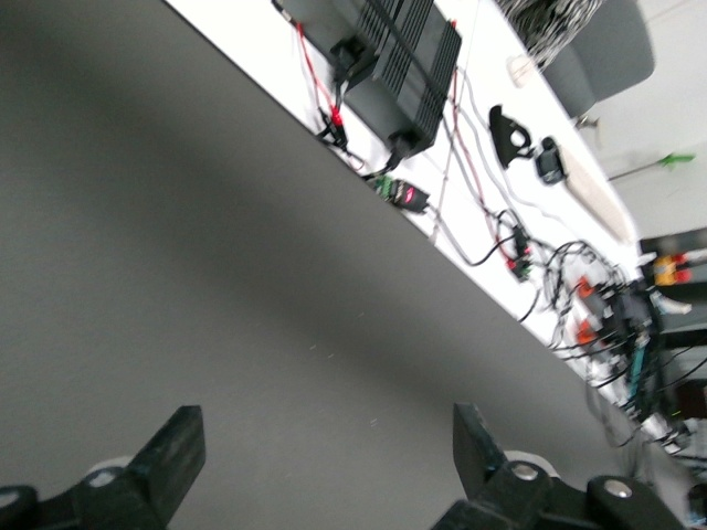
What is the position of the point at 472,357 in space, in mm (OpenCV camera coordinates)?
(158, 121, 587)

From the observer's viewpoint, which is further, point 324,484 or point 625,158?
point 625,158

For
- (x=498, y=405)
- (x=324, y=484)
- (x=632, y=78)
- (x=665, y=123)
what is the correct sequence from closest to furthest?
(x=324, y=484) < (x=498, y=405) < (x=632, y=78) < (x=665, y=123)

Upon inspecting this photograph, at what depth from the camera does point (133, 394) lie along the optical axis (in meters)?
0.293

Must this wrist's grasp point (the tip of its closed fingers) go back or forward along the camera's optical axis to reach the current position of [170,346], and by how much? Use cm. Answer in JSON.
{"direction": "forward", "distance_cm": 15.2}

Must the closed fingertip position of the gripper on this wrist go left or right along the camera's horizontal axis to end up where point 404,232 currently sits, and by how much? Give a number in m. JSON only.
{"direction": "right", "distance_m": 0.070}

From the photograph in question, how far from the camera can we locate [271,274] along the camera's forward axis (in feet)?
1.283

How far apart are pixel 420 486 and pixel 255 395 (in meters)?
0.232

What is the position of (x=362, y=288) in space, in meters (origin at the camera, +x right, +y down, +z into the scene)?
(0.006, 0.021, 0.468)

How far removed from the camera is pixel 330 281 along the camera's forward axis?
17.26 inches

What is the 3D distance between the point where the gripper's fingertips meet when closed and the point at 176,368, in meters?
0.196

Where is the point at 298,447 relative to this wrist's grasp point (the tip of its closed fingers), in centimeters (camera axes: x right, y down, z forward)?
(-4.1, 9.4, 20.9)

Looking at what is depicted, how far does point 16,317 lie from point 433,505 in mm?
433

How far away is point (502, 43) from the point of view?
91.8 centimetres

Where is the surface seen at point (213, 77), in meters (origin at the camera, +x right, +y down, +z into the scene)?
(-0.132, -0.176, 0.391)

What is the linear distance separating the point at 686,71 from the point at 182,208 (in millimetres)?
2448

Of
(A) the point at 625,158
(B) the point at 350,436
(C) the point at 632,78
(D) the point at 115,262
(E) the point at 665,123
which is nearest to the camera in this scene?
(D) the point at 115,262

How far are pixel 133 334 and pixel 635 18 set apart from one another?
2.092 m

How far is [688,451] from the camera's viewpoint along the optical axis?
46.68 inches

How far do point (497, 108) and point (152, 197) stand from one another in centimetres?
67.4

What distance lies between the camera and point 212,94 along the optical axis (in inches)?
15.23

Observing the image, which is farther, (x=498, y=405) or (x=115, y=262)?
(x=498, y=405)

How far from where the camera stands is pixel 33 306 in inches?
10.40

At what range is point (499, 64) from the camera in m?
0.882

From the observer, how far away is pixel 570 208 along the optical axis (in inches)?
39.86

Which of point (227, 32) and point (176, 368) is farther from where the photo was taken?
point (227, 32)

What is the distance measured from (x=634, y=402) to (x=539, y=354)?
435 millimetres
